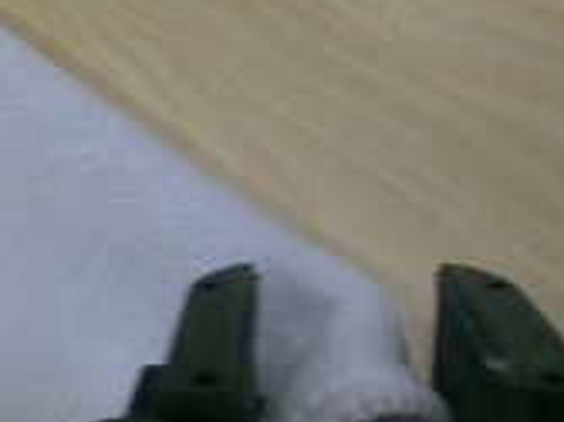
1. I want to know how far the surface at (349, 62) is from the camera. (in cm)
14.7 centimetres
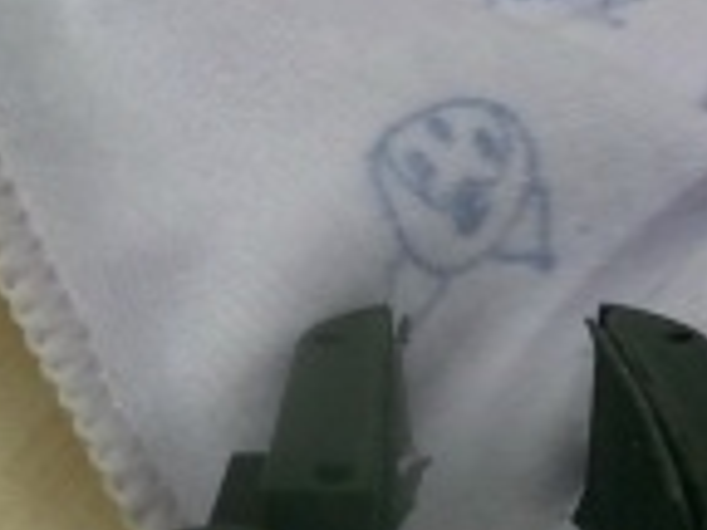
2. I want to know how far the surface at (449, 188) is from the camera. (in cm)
11.4 centimetres
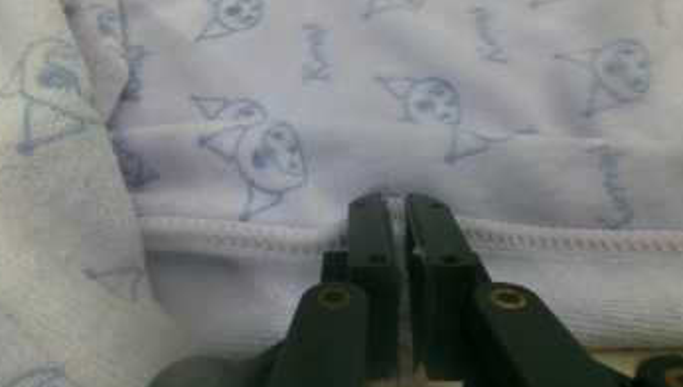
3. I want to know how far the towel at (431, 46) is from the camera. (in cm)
14.2 centimetres
